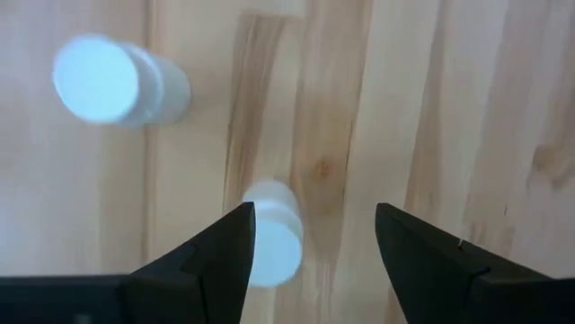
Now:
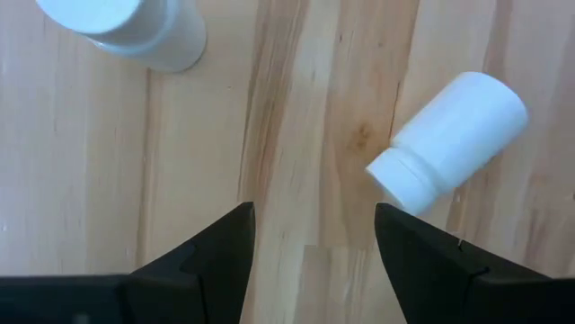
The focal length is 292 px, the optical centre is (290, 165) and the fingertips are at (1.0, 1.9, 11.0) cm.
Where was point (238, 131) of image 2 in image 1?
[220, 165]
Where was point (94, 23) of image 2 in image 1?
[107, 110]
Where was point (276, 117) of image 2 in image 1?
[251, 155]
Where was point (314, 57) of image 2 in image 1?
[279, 107]
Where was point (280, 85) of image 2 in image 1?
[253, 130]
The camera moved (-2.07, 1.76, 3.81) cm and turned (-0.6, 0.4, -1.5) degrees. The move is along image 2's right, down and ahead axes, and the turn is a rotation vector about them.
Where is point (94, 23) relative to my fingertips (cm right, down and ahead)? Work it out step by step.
Match in image 1: (107, 110)
Lens distortion: small
Corrected for the turn = (107, 110) rotated by (0.6, -0.4, 1.5) degrees = (105, 102)
Disparity in y = 102 - 23 = 79 px
Pixels from centre = 102 - 165 = -63 px
Depth = (focal length · move down - pixels from centre · move ahead) / disparity = (292 · 1.76 - (-63) · 3.81) / 79 = (513.92 - (-240.03)) / 79 = 753.95 / 79 = 9.5 cm
Right of the camera = (x - centre x) · depth / focal length = (94 - 290) · 9.5 / 292 = -6.4 cm
Down from the camera = (y - centre y) · depth / focal length = (23 - 165) · 9.5 / 292 = -4.6 cm
From the fingertips = (right, down, depth) - fingertips = (-6.4, -4.6, 9.5) - (1.0, 1.9, 11.0) = (-7.4, -6.5, -1.5) cm
If I closed now, would that point be between the fingertips? no
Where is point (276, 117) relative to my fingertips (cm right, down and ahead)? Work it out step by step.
Match in image 1: (251, 155)
Lens distortion: small
Corrected for the turn = (251, 155) rotated by (0.6, -0.4, 1.5) degrees = (249, 151)
Disparity in y = 151 - 117 = 34 px
Pixels from centre = 151 - 165 = -14 px
Depth = (focal length · move down - pixels from centre · move ahead) / disparity = (292 · 1.76 - (-14) · 3.81) / 34 = (513.92 - (-53.34)) / 34 = 567.26 / 34 = 16.7 cm
Right of the camera = (x - centre x) · depth / focal length = (276 - 290) · 16.7 / 292 = -0.8 cm
Down from the camera = (y - centre y) · depth / focal length = (117 - 165) · 16.7 / 292 = -2.7 cm
From the fingertips = (right, down, depth) - fingertips = (-0.8, -2.7, 16.7) - (1.0, 1.9, 11.0) = (-1.8, -4.6, 5.7) cm
If I closed now, would that point be between the fingertips? no
